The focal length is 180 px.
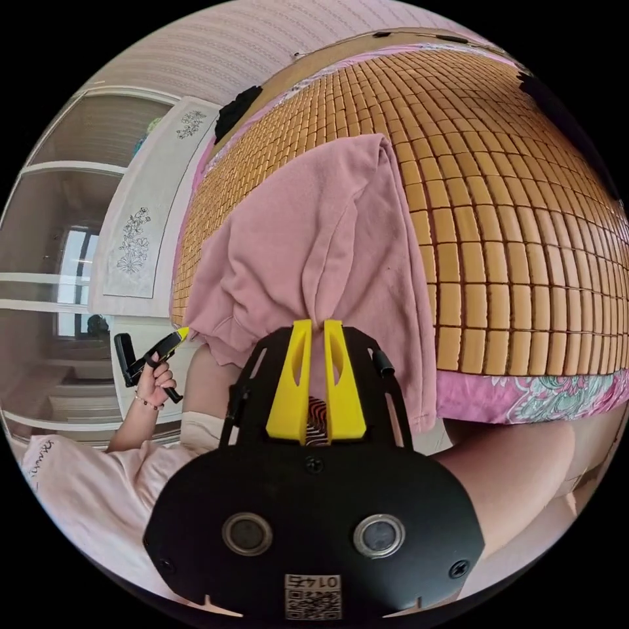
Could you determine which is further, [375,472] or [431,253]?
[431,253]

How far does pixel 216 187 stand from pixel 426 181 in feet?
2.737

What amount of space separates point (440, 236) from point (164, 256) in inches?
55.56

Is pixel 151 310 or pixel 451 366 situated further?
pixel 151 310

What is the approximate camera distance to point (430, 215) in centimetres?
16.7

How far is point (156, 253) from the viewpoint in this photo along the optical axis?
88.3 centimetres

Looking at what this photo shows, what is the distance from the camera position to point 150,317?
0.927 m

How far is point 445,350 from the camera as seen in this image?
160 mm

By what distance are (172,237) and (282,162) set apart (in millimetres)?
1087

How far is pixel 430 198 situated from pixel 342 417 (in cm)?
24.3

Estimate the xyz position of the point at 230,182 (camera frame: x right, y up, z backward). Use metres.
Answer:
(-0.311, 0.500, -0.512)

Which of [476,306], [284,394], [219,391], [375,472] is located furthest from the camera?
[219,391]

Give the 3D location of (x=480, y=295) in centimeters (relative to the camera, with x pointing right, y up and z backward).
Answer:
(16.3, 2.6, -13.9)

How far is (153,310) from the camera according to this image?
924 mm

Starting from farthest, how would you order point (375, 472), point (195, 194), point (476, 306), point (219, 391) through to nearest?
point (195, 194)
point (219, 391)
point (476, 306)
point (375, 472)

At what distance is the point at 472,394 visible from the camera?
0.147 metres

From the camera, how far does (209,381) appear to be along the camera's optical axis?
45.8cm

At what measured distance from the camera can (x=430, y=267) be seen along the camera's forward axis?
0.562 ft

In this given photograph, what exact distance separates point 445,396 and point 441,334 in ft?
0.234

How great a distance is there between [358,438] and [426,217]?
22.6cm

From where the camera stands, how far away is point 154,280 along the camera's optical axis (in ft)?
2.971

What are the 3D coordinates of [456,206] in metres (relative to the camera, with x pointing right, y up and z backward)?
(0.158, 0.130, -0.148)

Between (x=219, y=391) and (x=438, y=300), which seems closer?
(x=438, y=300)
